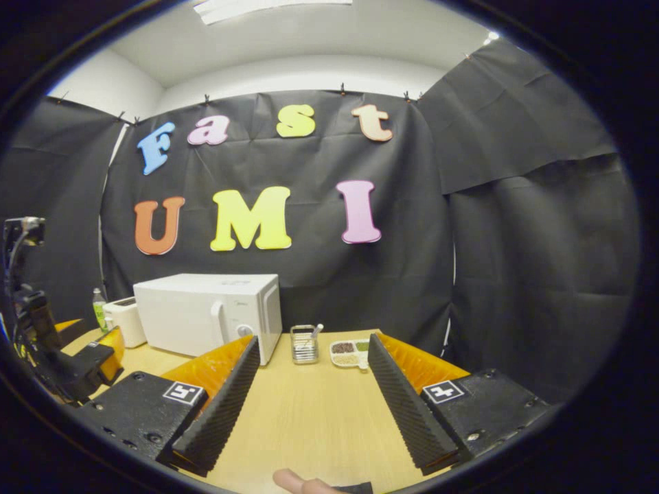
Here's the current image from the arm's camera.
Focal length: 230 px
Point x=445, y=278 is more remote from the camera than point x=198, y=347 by 0.41 m.
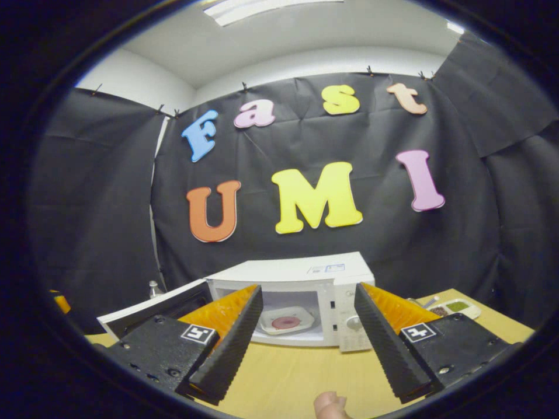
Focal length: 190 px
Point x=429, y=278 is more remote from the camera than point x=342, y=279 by 0.22 m.
